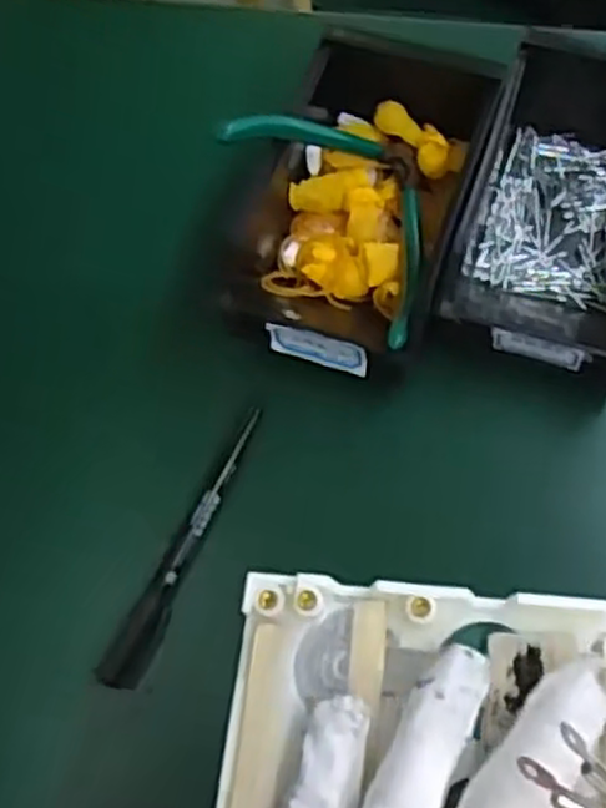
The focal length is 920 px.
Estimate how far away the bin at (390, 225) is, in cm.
49.0
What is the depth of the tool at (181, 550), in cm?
44.1
